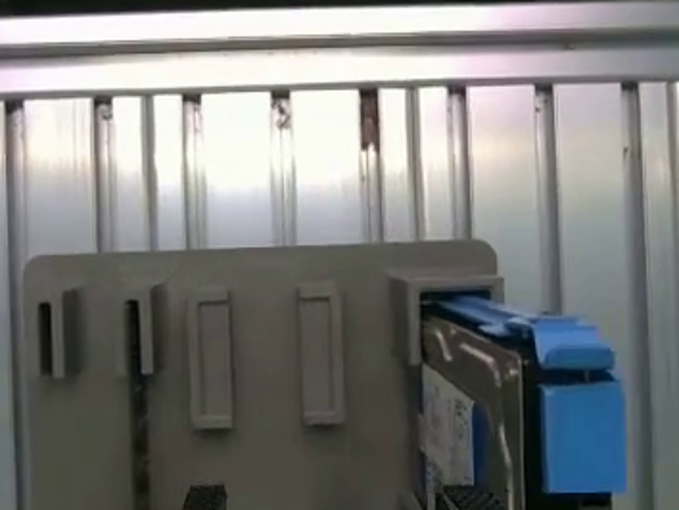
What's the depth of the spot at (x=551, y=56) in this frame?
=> I'd estimate 13.9 inches.
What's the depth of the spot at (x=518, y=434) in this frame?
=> I'd estimate 7.6 inches.
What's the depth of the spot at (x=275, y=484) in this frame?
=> I'd estimate 13.2 inches.
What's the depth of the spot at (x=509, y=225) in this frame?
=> I'd estimate 13.8 inches.
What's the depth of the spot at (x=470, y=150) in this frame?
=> I'd estimate 13.7 inches.
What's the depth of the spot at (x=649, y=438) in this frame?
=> I'd estimate 14.2 inches.
